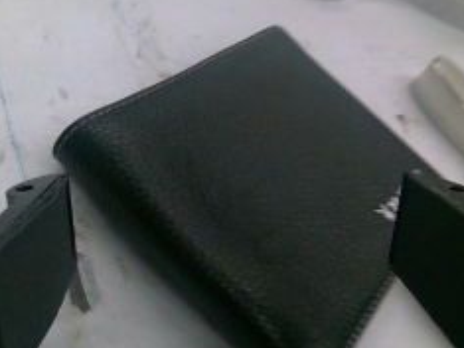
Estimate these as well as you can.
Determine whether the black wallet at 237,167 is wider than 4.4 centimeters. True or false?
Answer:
true
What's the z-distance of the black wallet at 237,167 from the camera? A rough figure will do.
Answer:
14 centimeters
